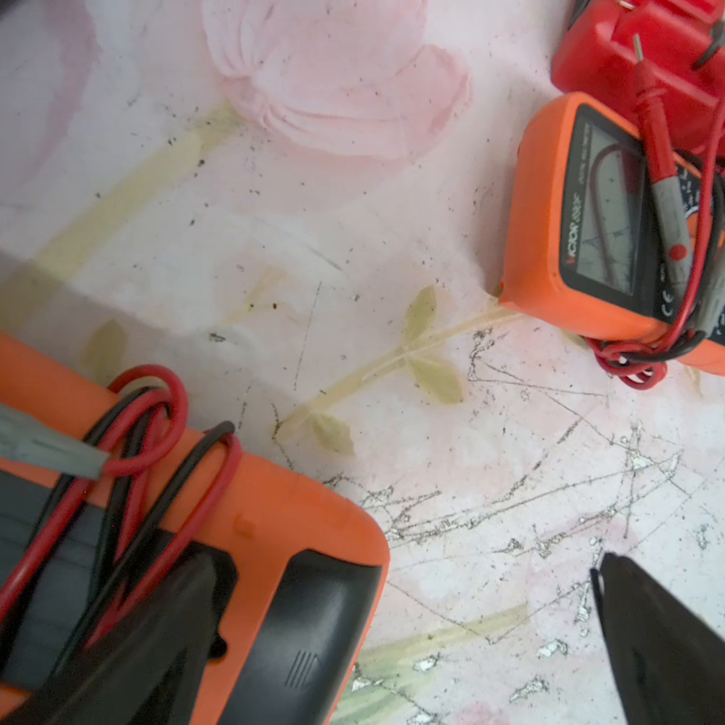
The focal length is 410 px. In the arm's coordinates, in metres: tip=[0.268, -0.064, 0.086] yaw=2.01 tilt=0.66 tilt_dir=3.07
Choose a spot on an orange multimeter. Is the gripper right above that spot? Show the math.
Orange multimeter: pixel (586, 278)
Going straight down, the gripper lands at: (373, 540)
Gap right in the picture ~ 0.079 m
Gap up in the picture ~ 0.081 m
Picture right, in the arm's axes = (cos(yaw), sin(yaw)) = (cos(2.01), sin(2.01)) = (-0.425, 0.905)
Picture up, in the arm's axes = (-sin(yaw), cos(yaw)) = (-0.905, -0.425)
Move = gap right * picture right + gap up * picture up = 0.079 * (-0.425, 0.905) + 0.081 * (-0.905, -0.425) = (-0.107, 0.037) m
Goal = tip + move = (0.268, -0.064) + (-0.107, 0.037) = (0.161, -0.027) m
Length of the move = sqrt((-0.107)**2 + 0.037**2) = 0.113 m
Lined up (within 0.02 m)? 0.113 >= 0.02, so no
